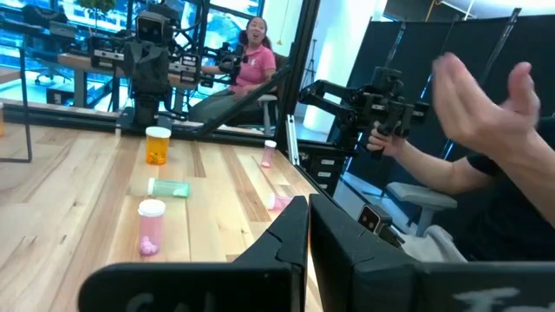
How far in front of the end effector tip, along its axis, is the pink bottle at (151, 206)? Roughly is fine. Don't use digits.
Eighteen centimetres.
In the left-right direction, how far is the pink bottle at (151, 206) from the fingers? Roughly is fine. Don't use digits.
Left sixteen centimetres.
